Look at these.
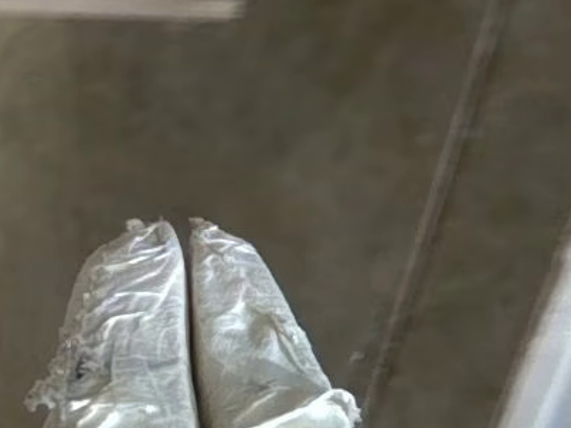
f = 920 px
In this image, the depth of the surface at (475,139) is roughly 40.6 cm.
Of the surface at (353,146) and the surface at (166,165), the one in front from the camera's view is the surface at (353,146).
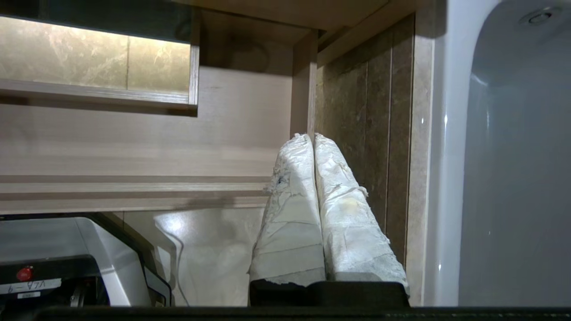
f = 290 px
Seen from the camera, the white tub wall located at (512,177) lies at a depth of 97.0 cm.
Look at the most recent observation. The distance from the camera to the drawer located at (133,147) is 65.9 cm.
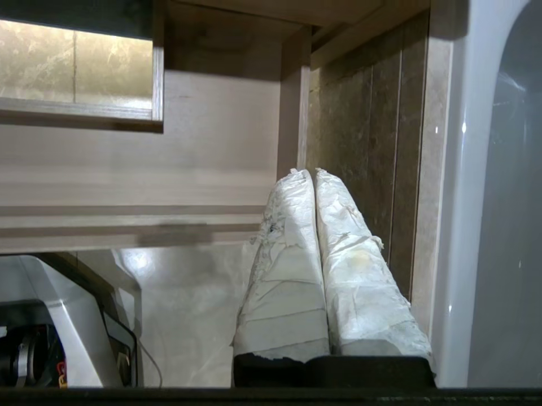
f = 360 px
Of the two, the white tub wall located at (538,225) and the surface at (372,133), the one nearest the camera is the surface at (372,133).
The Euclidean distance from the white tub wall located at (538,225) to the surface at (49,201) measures 119.4 cm.
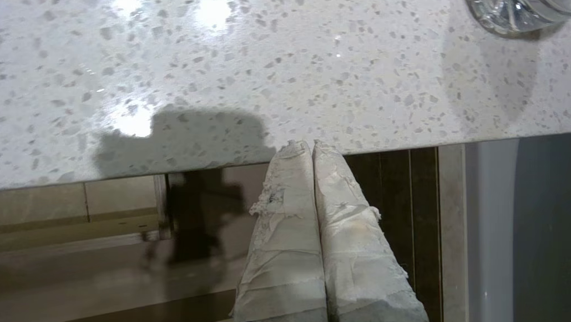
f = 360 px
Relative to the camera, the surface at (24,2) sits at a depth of 13.1 cm.
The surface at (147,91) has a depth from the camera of 14.6 cm.
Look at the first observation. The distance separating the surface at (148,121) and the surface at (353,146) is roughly 14.3 cm.
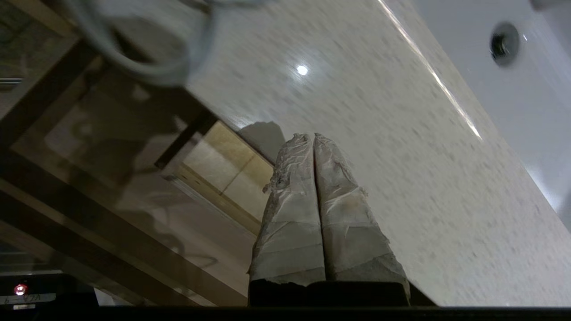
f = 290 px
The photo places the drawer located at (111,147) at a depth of 64.4 cm.
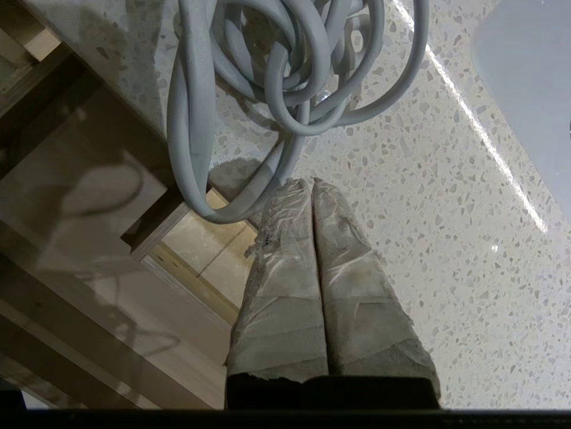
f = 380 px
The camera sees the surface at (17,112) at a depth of 53.4 cm.
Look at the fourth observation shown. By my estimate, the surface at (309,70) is 17.0 cm from the camera.
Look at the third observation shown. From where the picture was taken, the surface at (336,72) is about 79.8 cm away.
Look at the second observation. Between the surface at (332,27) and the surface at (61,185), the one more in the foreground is the surface at (61,185).
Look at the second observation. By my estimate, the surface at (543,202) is 88.0 cm from the camera.
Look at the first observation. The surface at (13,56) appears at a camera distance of 61.7 cm.
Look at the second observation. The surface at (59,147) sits 60.9 cm from the camera.
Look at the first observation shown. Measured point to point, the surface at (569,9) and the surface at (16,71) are 37.2 cm apart.
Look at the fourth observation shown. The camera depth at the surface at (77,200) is 87.1 cm.
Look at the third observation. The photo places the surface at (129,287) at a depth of 99.1 cm.
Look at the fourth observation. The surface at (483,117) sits 20.6 cm from the camera.
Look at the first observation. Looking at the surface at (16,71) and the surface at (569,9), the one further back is the surface at (16,71).
